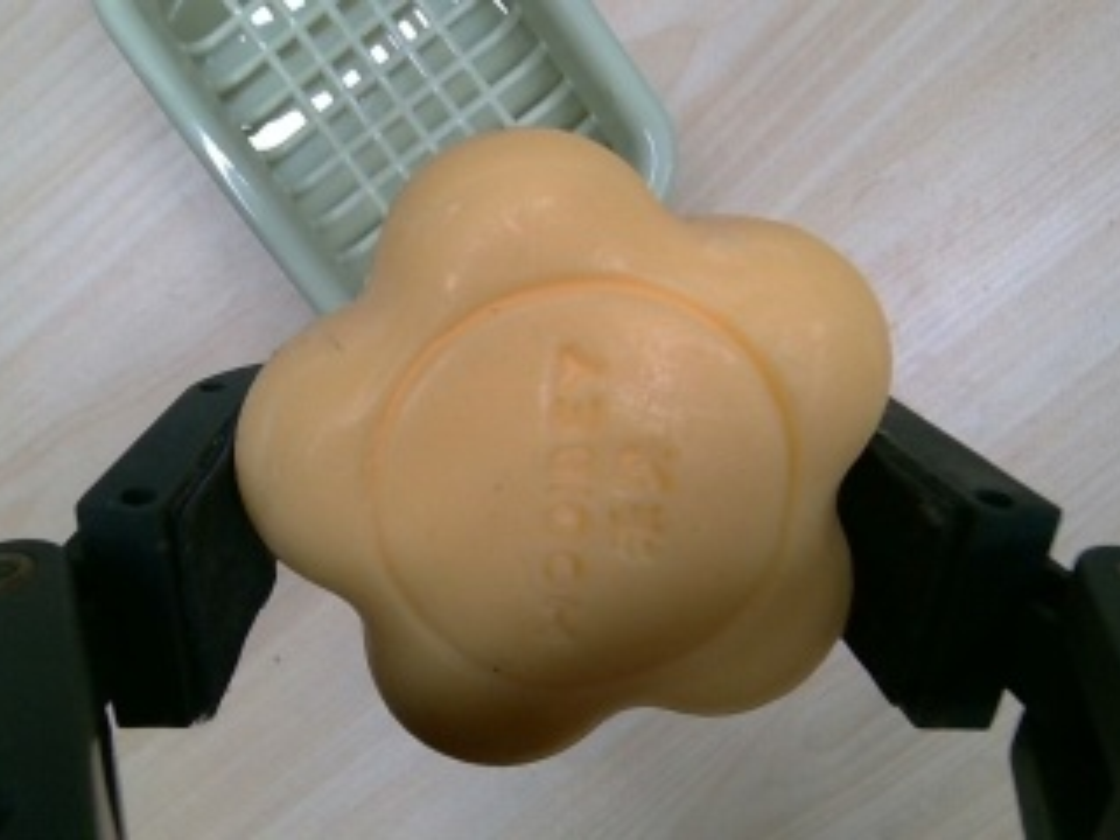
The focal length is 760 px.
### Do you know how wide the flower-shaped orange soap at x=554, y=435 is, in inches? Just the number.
2.6

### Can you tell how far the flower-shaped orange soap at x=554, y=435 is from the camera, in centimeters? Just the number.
6.8

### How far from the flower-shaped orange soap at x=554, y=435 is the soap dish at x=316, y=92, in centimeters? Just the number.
14.8

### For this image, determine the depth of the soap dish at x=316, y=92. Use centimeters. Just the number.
18.3

